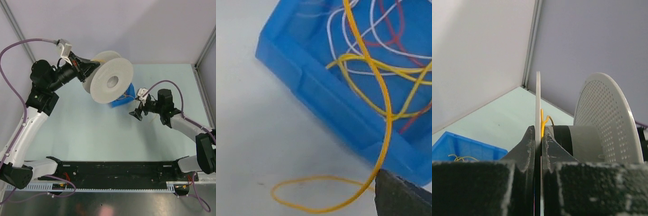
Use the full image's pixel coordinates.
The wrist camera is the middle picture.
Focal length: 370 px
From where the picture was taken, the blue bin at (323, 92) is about 261mm away.
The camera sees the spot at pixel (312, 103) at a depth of 278mm.
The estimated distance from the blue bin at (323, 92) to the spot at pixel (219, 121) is 85mm.
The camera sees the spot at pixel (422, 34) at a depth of 365mm.
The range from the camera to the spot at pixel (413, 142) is 304mm.
